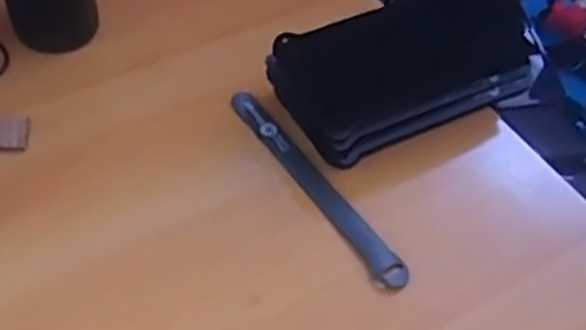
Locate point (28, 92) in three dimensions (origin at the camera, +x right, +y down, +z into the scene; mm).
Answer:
(-208, -56, 560)

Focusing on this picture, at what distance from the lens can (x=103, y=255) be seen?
0.473 meters

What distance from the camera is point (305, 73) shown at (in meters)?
0.536

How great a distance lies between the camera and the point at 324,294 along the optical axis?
46.7 centimetres

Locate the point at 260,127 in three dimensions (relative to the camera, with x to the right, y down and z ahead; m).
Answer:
(-0.026, -0.029, 0.557)

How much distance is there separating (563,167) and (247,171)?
0.343m

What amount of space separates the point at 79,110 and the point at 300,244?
0.674 feet

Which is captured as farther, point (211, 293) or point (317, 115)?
point (317, 115)

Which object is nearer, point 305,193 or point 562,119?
point 305,193

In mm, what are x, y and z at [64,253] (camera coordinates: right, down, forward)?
(-154, 60, 472)

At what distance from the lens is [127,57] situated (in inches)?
24.10

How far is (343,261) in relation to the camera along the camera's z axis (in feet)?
1.591

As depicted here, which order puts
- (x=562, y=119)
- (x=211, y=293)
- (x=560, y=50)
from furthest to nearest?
(x=560, y=50) → (x=562, y=119) → (x=211, y=293)

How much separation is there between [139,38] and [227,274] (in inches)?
10.22

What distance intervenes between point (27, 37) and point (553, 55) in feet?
1.804

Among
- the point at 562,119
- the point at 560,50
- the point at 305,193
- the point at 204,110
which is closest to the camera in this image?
the point at 305,193

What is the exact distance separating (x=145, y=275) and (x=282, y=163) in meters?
0.134

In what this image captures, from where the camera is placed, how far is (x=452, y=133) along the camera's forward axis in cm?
59.0

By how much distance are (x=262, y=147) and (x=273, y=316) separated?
138mm

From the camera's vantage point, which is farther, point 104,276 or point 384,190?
point 384,190

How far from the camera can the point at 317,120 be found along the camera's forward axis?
0.533m

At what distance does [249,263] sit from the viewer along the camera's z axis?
470 mm

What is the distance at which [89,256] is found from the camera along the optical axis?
473mm
